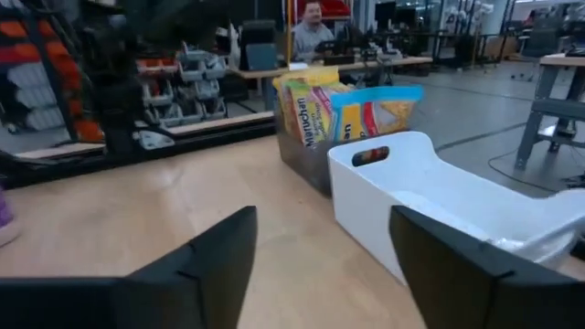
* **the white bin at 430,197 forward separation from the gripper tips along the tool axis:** 24.0cm
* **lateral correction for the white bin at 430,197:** right
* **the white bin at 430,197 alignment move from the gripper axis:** right by 16.1cm and down by 11.3cm
